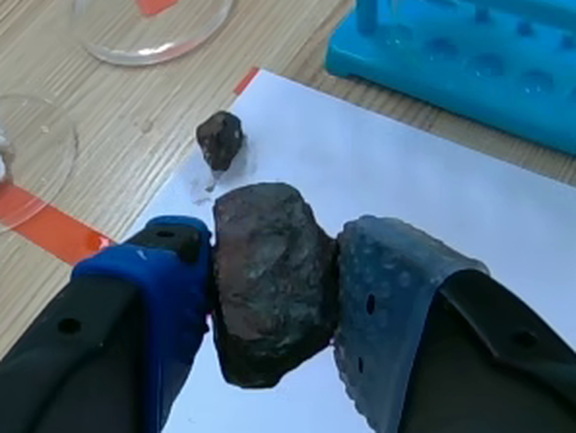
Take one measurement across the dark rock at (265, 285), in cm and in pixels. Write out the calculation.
Actual span ≈ 2.3 cm
Edges: (216, 285), (336, 285)
Apparent span = 336 - 216 = 120 px
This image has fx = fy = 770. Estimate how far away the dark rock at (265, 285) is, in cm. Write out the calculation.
Depth = focal length * actual span / apparent span = 770 * 2.3 / 120 = 14.8 cm
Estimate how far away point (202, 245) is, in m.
0.140
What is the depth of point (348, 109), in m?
0.349
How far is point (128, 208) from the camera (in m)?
0.349
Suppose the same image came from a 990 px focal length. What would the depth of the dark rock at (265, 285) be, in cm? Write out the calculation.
Depth = focal length * actual span / apparent span = 990 * 2.3 / 120 = 19.0 cm
